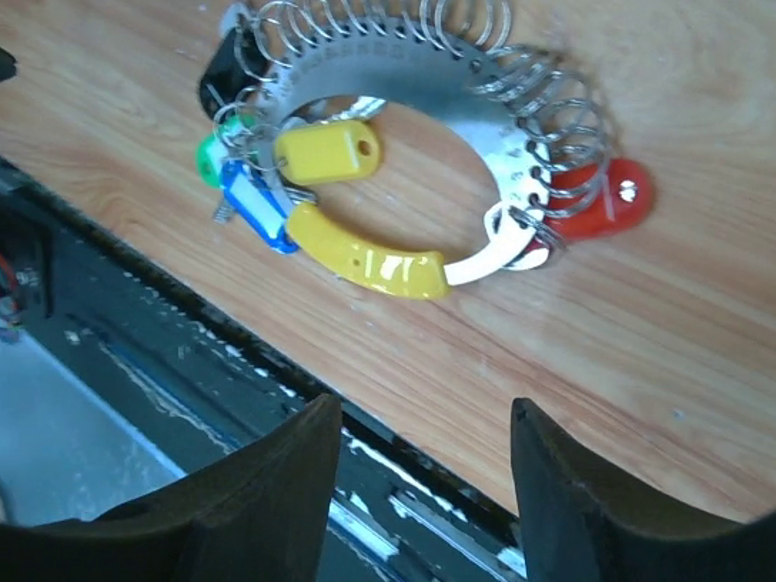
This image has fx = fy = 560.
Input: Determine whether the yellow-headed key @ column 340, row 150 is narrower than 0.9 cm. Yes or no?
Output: no
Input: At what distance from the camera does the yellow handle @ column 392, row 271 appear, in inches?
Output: 8.1 in
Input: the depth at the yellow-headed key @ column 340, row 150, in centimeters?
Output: 21.2 cm
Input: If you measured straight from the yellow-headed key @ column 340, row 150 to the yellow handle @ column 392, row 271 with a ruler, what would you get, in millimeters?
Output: 52 mm
